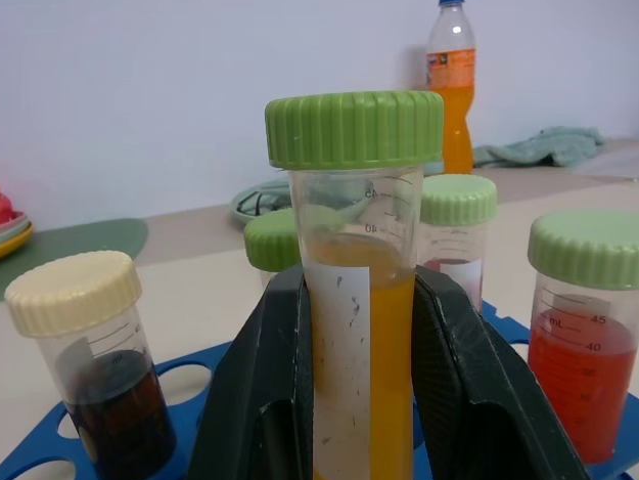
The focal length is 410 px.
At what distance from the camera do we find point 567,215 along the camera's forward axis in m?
0.12

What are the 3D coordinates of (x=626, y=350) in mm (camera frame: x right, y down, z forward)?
(88, 32, 115)

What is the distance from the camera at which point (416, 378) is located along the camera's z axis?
3.22 inches

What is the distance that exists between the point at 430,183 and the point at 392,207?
99 millimetres

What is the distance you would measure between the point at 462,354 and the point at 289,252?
7.3 centimetres

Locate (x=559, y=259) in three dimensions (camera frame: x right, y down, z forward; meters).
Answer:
(0.066, 0.005, 0.110)

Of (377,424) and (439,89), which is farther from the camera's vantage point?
(439,89)

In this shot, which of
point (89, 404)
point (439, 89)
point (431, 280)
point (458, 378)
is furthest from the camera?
point (439, 89)

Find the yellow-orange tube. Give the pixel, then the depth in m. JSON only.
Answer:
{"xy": [355, 303], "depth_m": 0.078}

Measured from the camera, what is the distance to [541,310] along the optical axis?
4.85 inches

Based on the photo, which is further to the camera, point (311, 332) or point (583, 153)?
point (583, 153)

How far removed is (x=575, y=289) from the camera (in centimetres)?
11.0

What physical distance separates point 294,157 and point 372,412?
55mm

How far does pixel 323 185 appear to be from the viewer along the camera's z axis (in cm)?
7.5

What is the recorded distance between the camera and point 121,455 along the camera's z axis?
0.437ft

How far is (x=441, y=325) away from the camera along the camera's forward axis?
2.78 inches

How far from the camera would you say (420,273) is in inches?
3.41

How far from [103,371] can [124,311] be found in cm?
2.1
